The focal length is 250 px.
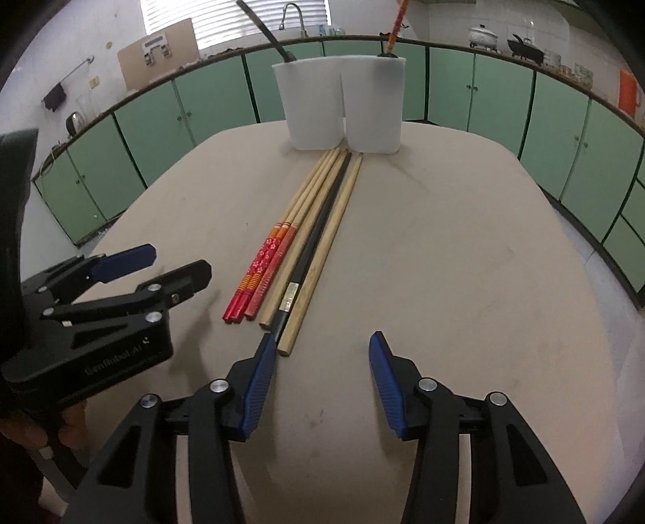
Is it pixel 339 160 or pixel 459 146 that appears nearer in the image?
pixel 339 160

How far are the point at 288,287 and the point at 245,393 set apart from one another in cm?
8.2

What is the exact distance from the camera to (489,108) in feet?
3.426

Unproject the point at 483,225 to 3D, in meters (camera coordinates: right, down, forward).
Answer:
(0.135, -0.041, 0.173)

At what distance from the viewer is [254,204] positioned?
0.223 meters

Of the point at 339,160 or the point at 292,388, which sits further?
the point at 339,160

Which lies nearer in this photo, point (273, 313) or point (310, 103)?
point (273, 313)

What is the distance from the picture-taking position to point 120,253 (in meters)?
0.139

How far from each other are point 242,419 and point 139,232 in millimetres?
271

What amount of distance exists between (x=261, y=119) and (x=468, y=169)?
4.878ft

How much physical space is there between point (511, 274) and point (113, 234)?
43.9 centimetres

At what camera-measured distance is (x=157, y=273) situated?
0.180 meters

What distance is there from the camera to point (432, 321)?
0.420ft

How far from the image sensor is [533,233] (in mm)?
161

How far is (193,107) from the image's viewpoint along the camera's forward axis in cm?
107.6

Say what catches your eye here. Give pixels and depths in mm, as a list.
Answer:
- holder (343, 105): 237 mm

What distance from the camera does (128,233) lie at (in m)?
0.236

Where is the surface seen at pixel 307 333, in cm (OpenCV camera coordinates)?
(-0.8, 3.2, 13.3)
